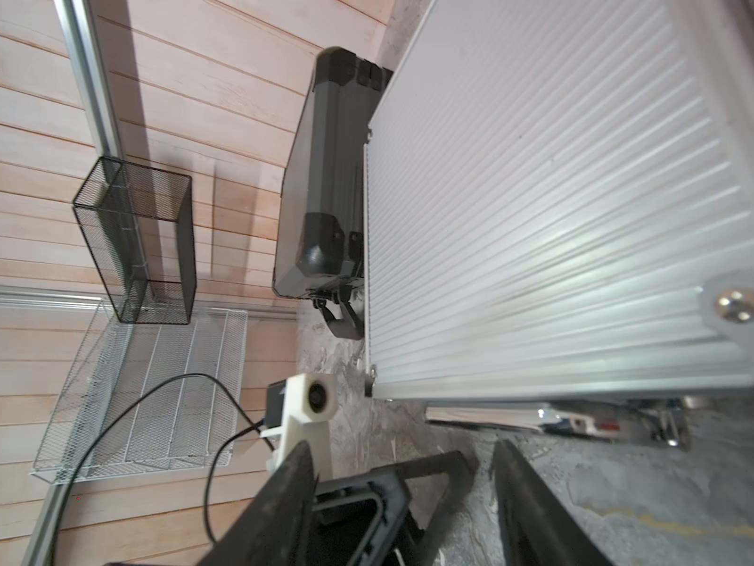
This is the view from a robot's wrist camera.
Q: left or right of the gripper, the ribbed silver case at x=608, y=170?
A: right
Q: Along the viewing direction, how far away is the ribbed silver case at x=608, y=170 in meters?
A: 0.083
